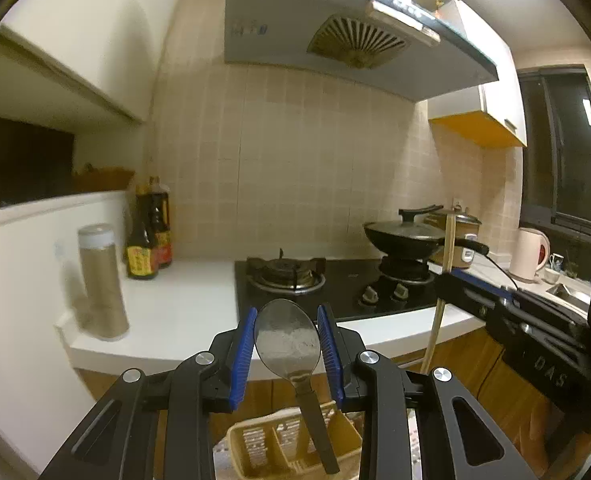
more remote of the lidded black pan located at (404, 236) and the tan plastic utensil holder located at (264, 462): The lidded black pan
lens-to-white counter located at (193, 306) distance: 492 mm
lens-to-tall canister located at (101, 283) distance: 301 mm
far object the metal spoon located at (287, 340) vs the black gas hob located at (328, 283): The black gas hob
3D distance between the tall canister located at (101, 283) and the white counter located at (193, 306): 225 mm
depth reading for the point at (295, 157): 881 mm
